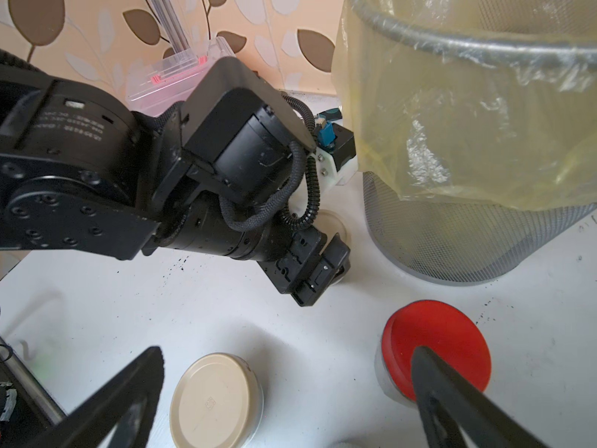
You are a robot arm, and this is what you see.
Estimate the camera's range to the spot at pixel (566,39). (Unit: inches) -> 4.4
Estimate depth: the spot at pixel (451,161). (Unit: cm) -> 15.6
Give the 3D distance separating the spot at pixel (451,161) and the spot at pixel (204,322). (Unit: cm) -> 34.5
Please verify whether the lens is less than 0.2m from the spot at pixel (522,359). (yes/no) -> No
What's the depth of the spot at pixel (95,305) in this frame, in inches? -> 16.0
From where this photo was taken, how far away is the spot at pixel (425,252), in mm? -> 296
